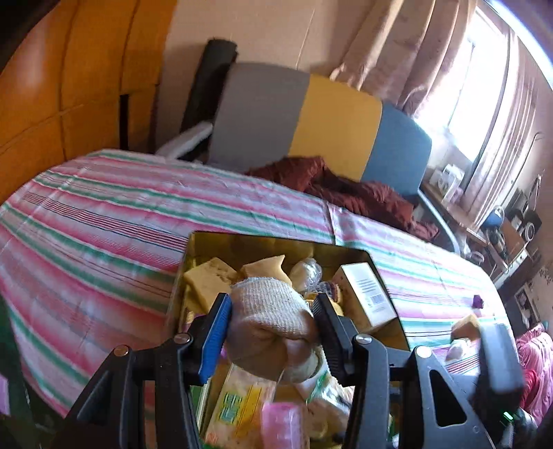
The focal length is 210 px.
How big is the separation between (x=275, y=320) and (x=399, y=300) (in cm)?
34.2

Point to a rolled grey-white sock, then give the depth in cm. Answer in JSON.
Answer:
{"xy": [273, 311], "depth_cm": 10.4}

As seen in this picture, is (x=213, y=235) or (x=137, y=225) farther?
(x=137, y=225)

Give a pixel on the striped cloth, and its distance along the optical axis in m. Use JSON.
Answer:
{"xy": [121, 214], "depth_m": 0.324}

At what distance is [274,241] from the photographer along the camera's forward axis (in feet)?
0.98

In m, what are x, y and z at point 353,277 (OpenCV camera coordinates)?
(0.110, 0.048, 0.271)

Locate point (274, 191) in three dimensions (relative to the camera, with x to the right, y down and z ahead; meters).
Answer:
(0.007, -0.118, 0.491)

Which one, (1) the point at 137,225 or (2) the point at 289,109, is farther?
(2) the point at 289,109

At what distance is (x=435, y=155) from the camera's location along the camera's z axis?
3.576ft

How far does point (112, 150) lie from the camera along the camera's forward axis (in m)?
0.49

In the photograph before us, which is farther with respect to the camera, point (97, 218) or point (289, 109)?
point (289, 109)

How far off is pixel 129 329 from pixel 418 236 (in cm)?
78.1

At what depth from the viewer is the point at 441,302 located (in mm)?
368

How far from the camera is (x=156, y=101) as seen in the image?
0.97 metres

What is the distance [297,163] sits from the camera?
604 millimetres

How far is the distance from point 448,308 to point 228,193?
1.921ft

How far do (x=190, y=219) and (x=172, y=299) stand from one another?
19.5 cm

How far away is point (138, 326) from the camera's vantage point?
0.20m

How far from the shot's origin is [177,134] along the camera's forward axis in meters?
1.15

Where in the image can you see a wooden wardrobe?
(69, 69)

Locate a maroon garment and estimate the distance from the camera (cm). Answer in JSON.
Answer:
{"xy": [346, 187], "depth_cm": 62.1}
